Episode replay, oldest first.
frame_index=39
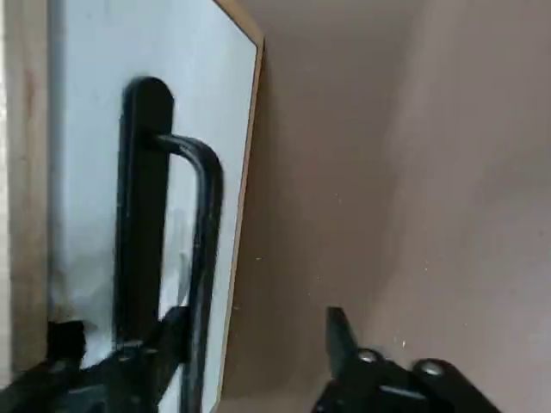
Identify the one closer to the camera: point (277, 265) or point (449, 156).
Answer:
point (449, 156)
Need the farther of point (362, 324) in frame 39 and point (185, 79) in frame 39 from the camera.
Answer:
point (362, 324) in frame 39
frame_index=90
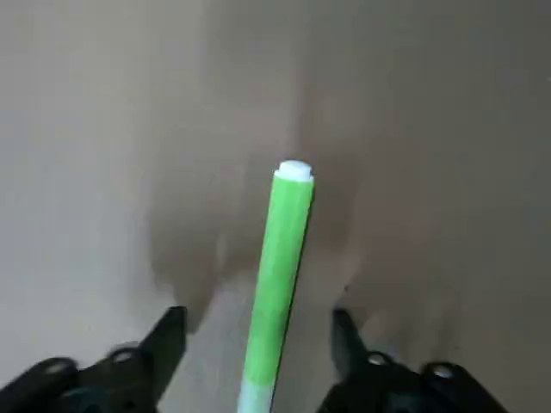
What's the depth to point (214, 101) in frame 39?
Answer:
18.5 centimeters
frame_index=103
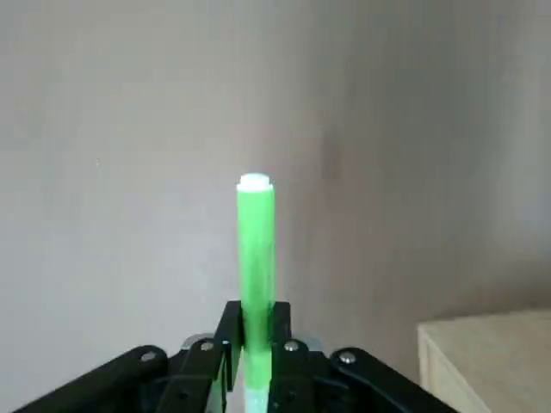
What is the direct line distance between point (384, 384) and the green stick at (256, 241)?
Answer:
7.5 centimeters
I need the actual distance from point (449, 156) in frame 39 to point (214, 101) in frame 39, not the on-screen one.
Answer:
16.0 centimeters
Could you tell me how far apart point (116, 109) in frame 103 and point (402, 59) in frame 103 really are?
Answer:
28.6 centimeters
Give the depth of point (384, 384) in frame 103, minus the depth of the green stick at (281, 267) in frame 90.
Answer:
-3.7 centimeters
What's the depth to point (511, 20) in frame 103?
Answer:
31.0 centimeters
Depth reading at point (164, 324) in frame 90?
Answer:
12.7 centimeters
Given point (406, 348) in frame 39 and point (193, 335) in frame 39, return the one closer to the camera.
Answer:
point (193, 335) in frame 39
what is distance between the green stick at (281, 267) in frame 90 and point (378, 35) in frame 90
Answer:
8.9 centimeters
